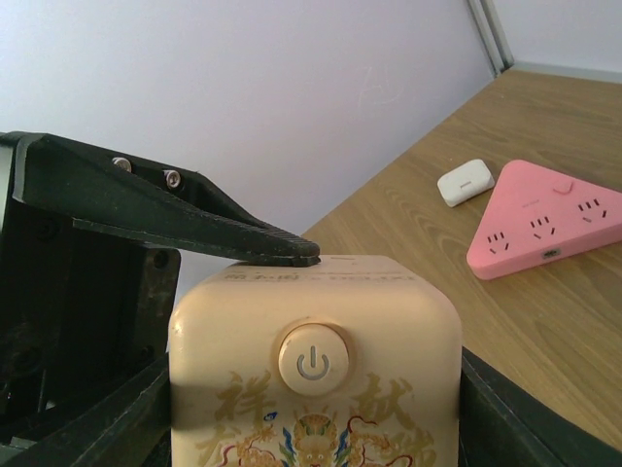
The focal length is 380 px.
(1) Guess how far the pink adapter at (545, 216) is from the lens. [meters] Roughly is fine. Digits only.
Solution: 0.36
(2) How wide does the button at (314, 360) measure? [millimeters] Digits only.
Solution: 12
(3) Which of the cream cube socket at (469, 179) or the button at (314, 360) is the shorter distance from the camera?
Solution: button
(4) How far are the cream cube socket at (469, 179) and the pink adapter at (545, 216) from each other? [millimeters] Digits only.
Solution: 139
